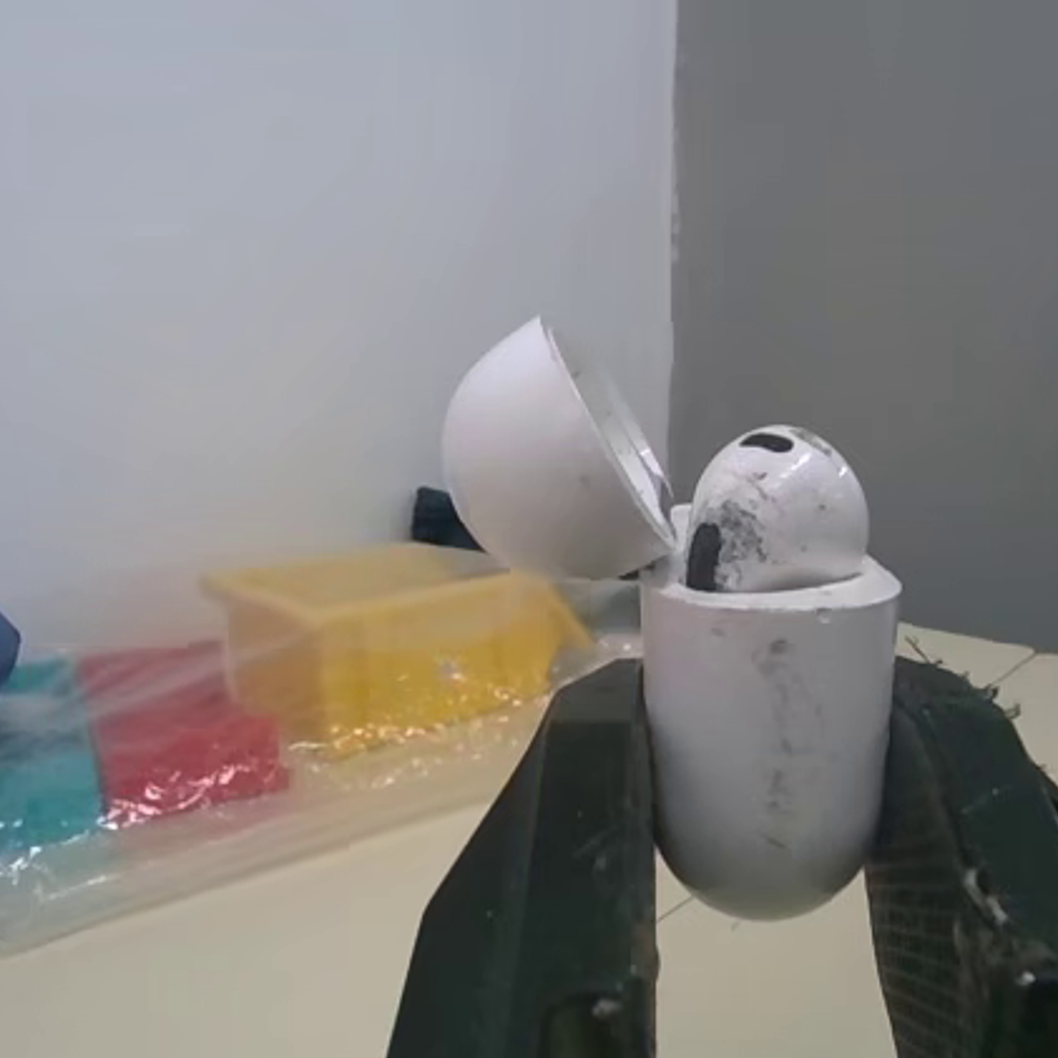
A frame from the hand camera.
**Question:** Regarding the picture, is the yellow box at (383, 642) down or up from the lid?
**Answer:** down

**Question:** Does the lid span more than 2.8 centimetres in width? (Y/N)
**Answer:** N

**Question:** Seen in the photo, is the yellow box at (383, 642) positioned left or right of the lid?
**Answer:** left

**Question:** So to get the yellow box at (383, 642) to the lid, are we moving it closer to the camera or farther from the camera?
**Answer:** closer

